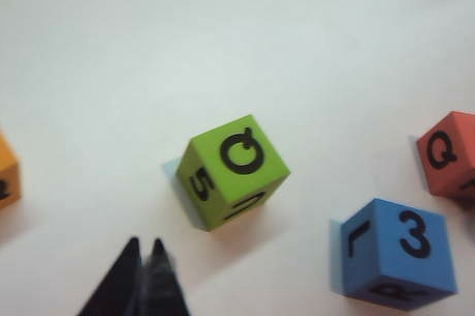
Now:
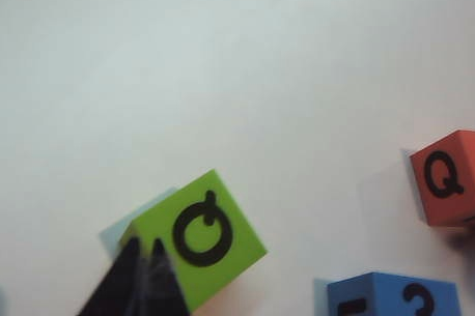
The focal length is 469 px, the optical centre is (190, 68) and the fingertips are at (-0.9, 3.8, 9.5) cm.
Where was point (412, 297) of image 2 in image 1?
[407, 220]
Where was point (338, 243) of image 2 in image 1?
[351, 197]
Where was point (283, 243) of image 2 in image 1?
[305, 188]
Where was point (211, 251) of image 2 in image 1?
[248, 165]
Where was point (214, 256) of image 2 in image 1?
[250, 169]
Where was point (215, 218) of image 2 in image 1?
[251, 145]
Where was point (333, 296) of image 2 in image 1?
[345, 231]
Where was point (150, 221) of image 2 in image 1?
[203, 142]
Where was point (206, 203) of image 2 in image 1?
[245, 135]
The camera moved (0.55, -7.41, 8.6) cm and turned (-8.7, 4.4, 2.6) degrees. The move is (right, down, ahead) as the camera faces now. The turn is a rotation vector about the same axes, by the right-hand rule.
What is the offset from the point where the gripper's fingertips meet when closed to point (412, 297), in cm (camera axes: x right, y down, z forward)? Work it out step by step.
Match in image 1: (407, 220)
Lens distortion: small
Corrected for the turn = (407, 220) rotated by (8.7, -4.4, -2.6) degrees = (363, 133)
Parallax in y = 133 - 297 = -164 px
Pixels from centre = 133 - 68 = 65 px
Depth = (focal length * move down - pixels from centre * move ahead) / parallax = (469 * (-7.41) - 65 * 8.6) / (-164) = (-3475.29 - 559) / (-164) = -4034.29 / (-164) = 24.6 cm
Right of the camera = (x - centre x) * depth / focal length = (412 - 190) * 24.6 / 469 = 11.6 cm
Down from the camera = (y - centre y) * depth / focal length = (297 - 68) * 24.6 / 469 = 12.0 cm
Offset = (right, down, depth) - fingertips = (11.6, 12.0, 24.6) - (-0.9, 3.8, 9.5) = (12.5, 8.2, 15.1) cm
Would closing now pinch that exact spot? no
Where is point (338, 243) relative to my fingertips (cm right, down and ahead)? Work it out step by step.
Match in image 1: (351, 197)
Lens distortion: small
Corrected for the turn = (351, 197) rotated by (8.7, -4.4, -2.6) degrees = (312, 115)
Parallax in y = 115 - 243 = -128 px
Pixels from centre = 115 - 68 = 47 px
Depth = (focal length * move down - pixels from centre * move ahead) / parallax = (469 * (-7.41) - 47 * 8.6) / (-128) = (-3475.29 - 404.2) / (-128) = -3879.49 / (-128) = 30.3 cm
Right of the camera = (x - centre x) * depth / focal length = (338 - 190) * 30.3 / 469 = 9.6 cm
Down from the camera = (y - centre y) * depth / focal length = (243 - 68) * 30.3 / 469 = 11.3 cm
Offset = (right, down, depth) - fingertips = (9.6, 11.3, 30.3) - (-0.9, 3.8, 9.5) = (10.5, 7.5, 20.8) cm
Would closing now pinch that exact spot? no
